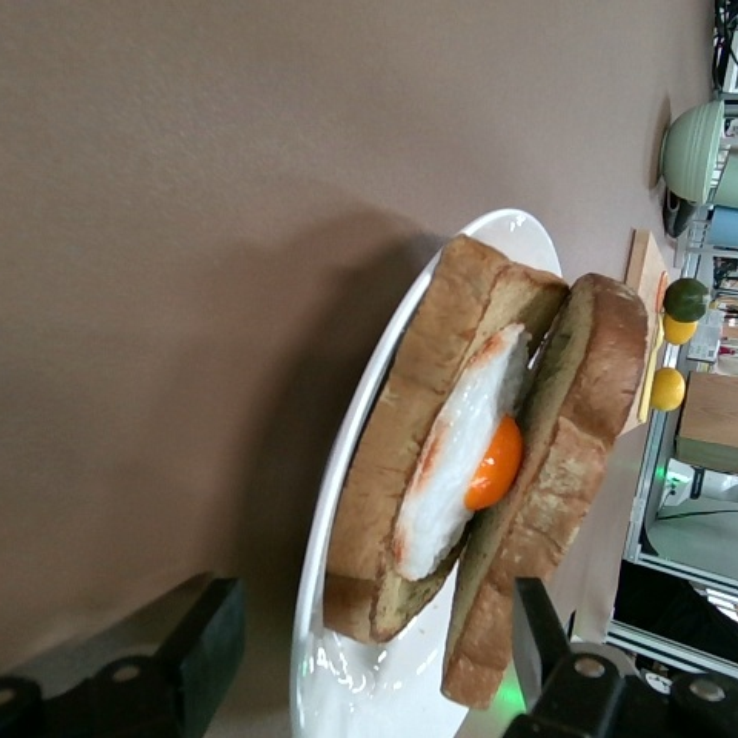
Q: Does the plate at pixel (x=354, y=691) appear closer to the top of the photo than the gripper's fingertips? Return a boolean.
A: False.
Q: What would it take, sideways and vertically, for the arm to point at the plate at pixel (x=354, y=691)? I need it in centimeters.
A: Left: 1.1 cm; down: 4.9 cm.
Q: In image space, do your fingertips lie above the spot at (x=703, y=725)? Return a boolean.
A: True.
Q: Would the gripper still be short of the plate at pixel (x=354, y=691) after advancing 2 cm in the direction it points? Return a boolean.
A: True
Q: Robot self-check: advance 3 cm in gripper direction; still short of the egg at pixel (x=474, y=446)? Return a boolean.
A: False
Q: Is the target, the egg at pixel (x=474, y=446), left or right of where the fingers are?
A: Right.
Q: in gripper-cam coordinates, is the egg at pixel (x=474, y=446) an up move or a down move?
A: Up.
